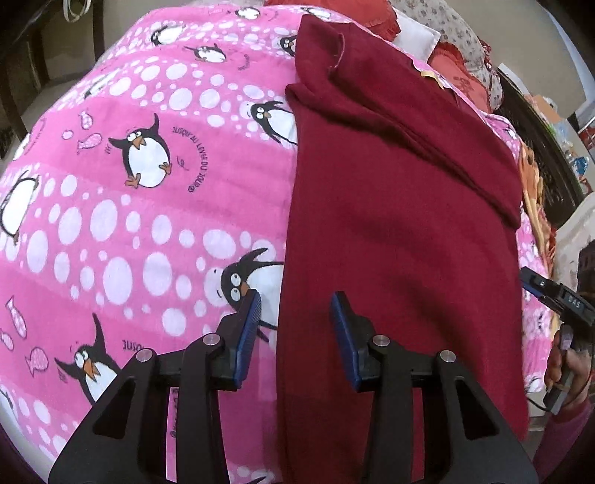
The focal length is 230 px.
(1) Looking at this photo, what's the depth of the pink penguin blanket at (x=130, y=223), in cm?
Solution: approximately 10.5 centimetres
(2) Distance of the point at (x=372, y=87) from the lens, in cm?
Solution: approximately 18.2 centimetres
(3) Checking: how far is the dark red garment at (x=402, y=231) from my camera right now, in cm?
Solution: approximately 15.6 centimetres
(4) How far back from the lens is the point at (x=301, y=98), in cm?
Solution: approximately 17.2 centimetres
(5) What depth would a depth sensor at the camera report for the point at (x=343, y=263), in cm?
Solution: approximately 14.0 centimetres
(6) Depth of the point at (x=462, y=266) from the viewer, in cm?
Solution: approximately 16.7 centimetres
